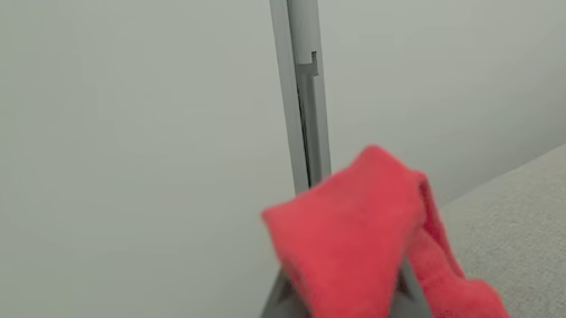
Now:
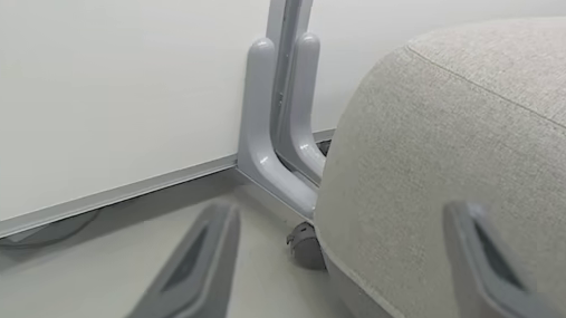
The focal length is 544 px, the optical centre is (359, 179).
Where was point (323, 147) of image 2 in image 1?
hidden
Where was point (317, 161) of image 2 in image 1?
out of view
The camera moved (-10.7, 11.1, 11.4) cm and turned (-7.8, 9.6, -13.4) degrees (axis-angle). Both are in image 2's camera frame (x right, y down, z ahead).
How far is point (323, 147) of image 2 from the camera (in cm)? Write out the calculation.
Match in image 1: hidden, so can't triangulate
Depth: about 86.9 cm
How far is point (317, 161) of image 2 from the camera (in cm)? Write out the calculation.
Match in image 1: out of view, so can't triangulate
Depth: about 78.4 cm
